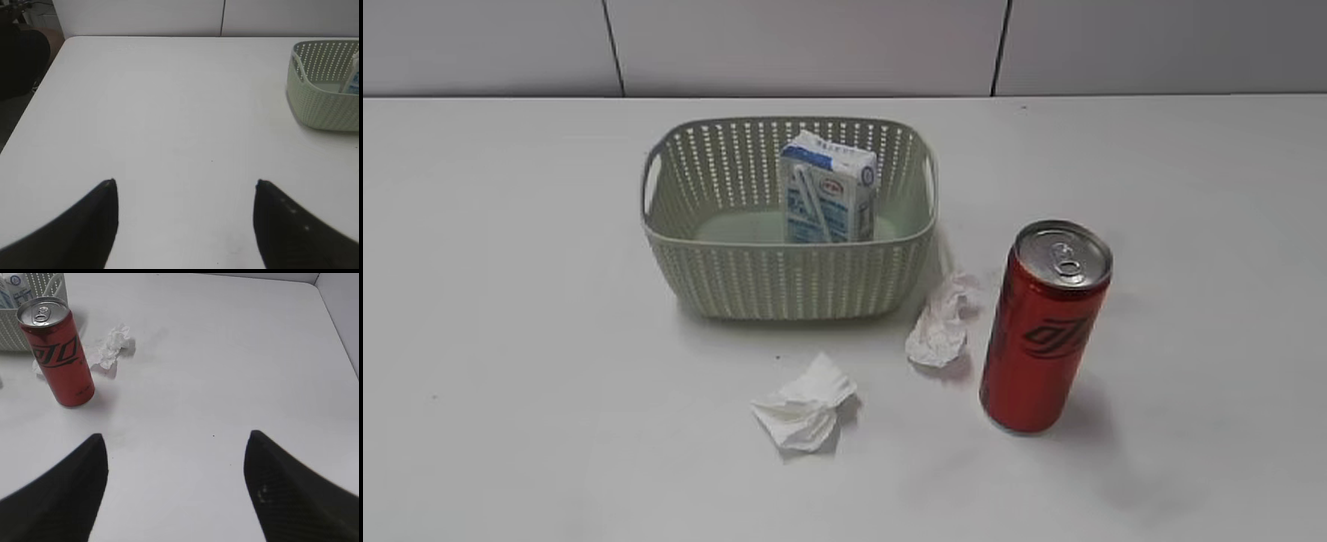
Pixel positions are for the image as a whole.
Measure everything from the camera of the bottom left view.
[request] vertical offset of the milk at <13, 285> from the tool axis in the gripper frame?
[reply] 5.5 cm up relative to the gripper axis.
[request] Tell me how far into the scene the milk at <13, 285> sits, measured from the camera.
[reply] Roughly 39.9 cm from the viewpoint.
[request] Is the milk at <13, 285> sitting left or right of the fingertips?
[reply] It's left for the milk at <13, 285>.
